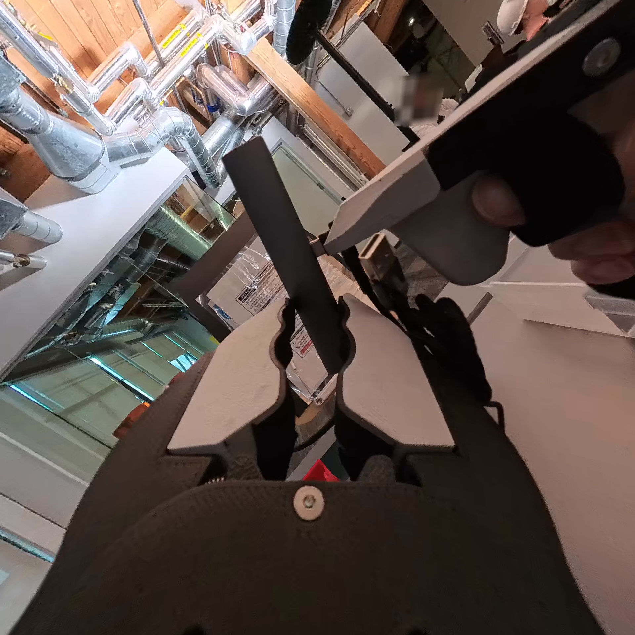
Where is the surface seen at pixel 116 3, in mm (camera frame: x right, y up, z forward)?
(-1605, 2509, 2128)

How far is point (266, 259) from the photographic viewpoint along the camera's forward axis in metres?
0.535

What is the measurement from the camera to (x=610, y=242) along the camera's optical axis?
0.313ft

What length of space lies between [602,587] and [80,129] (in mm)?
3098

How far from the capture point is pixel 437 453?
6.2 centimetres

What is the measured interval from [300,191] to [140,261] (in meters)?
2.661

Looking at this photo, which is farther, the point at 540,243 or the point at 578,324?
the point at 578,324

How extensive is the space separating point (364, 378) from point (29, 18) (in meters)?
3.293

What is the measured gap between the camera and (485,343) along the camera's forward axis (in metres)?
0.453

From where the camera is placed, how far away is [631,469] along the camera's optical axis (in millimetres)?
228

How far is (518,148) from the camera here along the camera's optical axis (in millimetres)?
77

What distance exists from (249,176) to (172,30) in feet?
12.304

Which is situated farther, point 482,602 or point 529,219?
point 529,219

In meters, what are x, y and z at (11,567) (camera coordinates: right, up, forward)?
(-2.353, -1.923, 2.051)

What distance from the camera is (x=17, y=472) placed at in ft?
7.596

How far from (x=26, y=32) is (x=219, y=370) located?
7.845ft

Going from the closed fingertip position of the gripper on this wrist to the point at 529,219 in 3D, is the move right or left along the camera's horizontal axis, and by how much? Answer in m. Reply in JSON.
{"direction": "right", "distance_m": 0.068}

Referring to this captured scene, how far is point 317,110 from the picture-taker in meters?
2.687

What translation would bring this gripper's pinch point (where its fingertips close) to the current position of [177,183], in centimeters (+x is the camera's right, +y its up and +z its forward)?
(-134.6, 128.3, 241.6)

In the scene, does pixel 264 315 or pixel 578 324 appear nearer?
pixel 264 315

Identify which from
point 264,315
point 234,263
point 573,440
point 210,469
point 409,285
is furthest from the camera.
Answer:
point 409,285

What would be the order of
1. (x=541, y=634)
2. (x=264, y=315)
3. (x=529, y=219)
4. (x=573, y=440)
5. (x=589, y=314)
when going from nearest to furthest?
(x=541, y=634) < (x=529, y=219) < (x=264, y=315) < (x=573, y=440) < (x=589, y=314)

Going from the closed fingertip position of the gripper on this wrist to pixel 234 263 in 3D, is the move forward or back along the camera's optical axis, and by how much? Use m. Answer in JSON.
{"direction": "forward", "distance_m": 0.394}

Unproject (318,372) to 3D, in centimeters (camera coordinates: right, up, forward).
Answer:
(0.3, -10.2, 49.5)

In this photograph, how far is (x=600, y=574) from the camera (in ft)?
0.670

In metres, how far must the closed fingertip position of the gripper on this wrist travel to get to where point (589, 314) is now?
0.352

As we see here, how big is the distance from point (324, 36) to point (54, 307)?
2.996m
